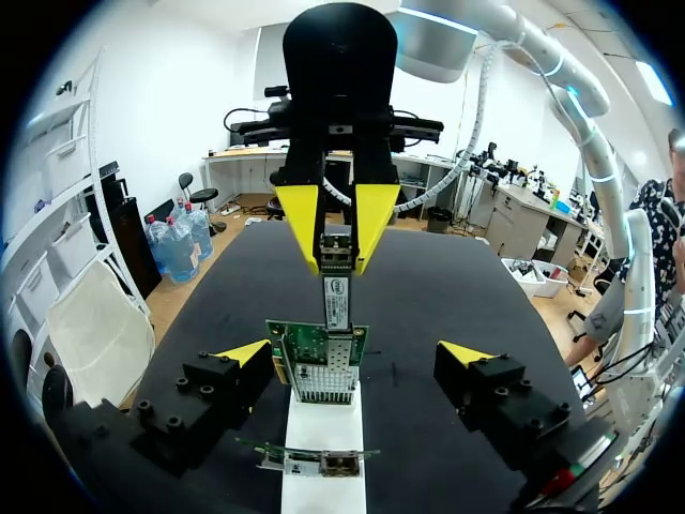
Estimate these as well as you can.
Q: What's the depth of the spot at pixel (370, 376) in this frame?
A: The photo places the spot at pixel (370, 376) at a depth of 25.3 cm.
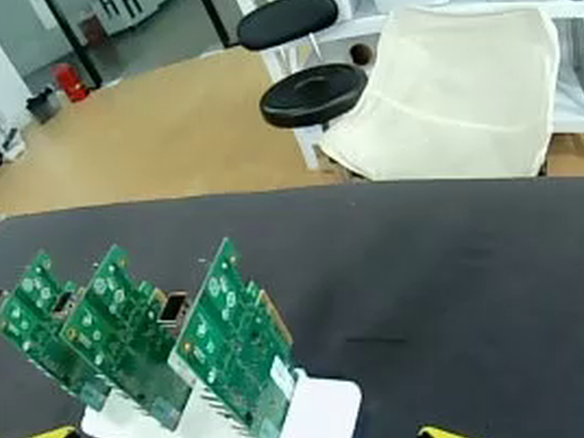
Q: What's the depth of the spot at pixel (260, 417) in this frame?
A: The photo places the spot at pixel (260, 417) at a depth of 23.3 cm.
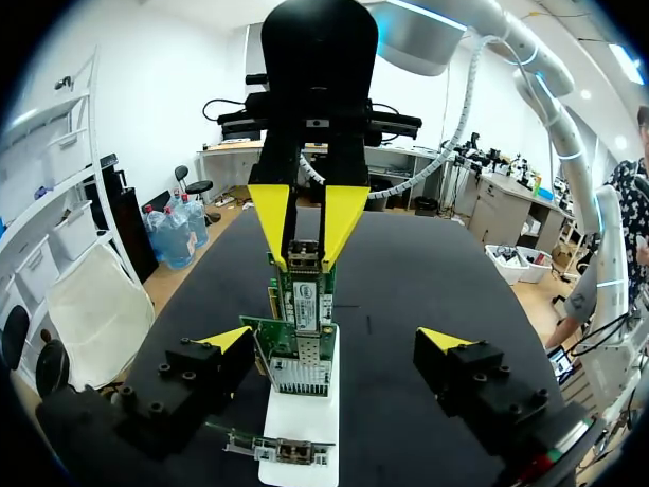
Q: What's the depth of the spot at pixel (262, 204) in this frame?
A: The photo places the spot at pixel (262, 204) at a depth of 12.7 cm.
